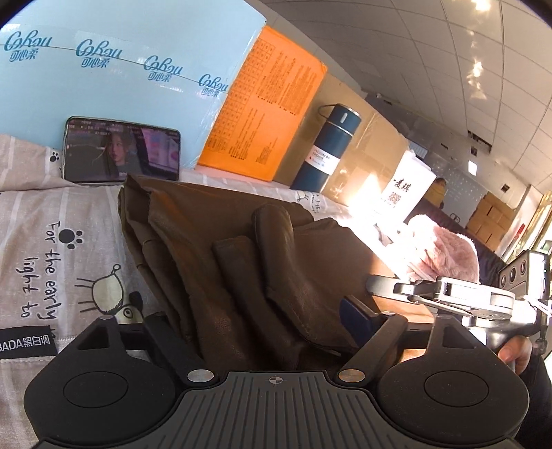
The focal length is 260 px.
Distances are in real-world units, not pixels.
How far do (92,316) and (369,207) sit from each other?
759 millimetres

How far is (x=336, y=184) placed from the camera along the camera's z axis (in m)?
0.63

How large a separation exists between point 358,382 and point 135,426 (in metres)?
0.06

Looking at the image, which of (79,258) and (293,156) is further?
(293,156)

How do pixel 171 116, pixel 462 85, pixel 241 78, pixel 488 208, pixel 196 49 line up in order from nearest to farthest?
pixel 196 49
pixel 171 116
pixel 241 78
pixel 462 85
pixel 488 208

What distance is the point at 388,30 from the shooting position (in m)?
2.07

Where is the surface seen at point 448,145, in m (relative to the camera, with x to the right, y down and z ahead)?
(3.540, -1.894, 4.219)

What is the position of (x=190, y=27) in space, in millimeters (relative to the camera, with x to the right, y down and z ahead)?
(-97, -234, 205)

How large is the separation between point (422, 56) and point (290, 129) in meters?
3.16

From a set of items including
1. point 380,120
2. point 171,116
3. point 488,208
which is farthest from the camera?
point 488,208

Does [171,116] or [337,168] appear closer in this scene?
[171,116]

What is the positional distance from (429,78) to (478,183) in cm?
283.0

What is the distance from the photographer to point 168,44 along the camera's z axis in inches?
7.94

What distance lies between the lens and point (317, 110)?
465 mm

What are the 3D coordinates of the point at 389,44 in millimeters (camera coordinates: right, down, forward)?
(1454, -2489, 2398)

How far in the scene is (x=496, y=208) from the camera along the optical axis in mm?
2734

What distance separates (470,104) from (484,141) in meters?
1.15

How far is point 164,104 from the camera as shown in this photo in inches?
9.91

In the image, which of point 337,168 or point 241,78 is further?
point 337,168

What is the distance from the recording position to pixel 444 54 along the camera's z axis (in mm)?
1827

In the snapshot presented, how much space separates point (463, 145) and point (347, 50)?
294.8cm

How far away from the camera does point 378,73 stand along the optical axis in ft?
11.72

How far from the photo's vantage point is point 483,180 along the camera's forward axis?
4.01 metres
